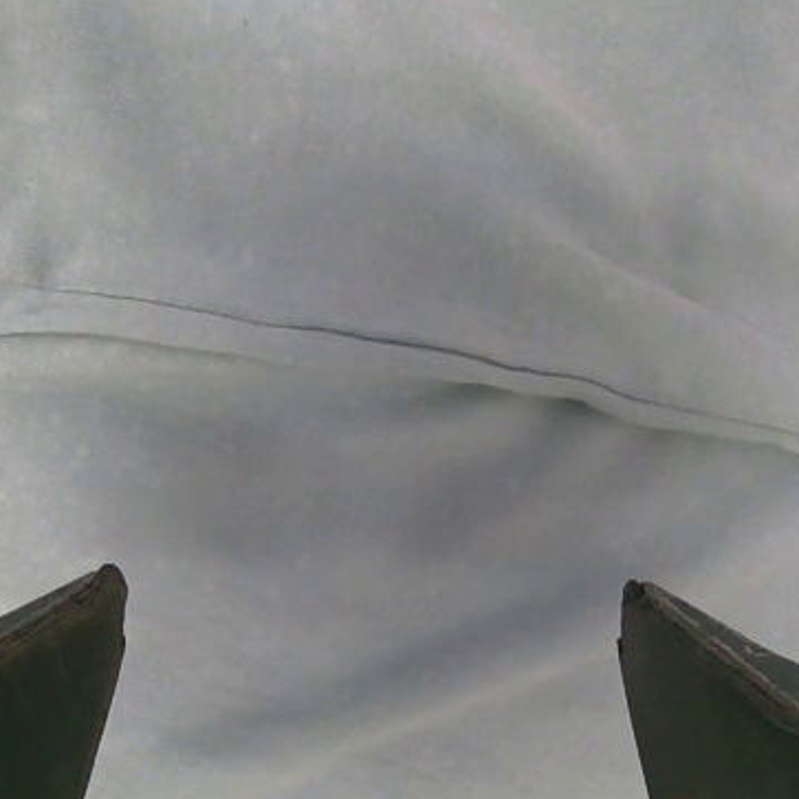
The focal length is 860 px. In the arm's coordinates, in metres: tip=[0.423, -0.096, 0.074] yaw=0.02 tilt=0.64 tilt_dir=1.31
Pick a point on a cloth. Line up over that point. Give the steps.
Cloth: pixel (390, 307)
Going straight down, the gripper lands at: (331, 501)
Offset right in the picture ≈ 0.014 m
Offset up in the picture ≈ 0.045 m
Picture right, in the arm's axes = (cos(yaw), sin(yaw)) = (cos(0.02), sin(0.02)) = (1.000, 0.020)
Picture up, in the arm's axes = (-sin(yaw), cos(yaw)) = (-0.020, 1.000)
Move = offset right · picture right + offset up · picture up = 0.014 · (1.000, 0.020) + 0.045 · (-0.020, 1.000) = (0.013, 0.045) m
New position = tip + move = (0.423, -0.096) + (0.013, 0.045) = (0.436, -0.051) m
Length of the move = √(0.013² + 0.045²) = 0.047 m
Lined up to begin with (within 0.02 m)? 0.047 ≥ 0.02, so no
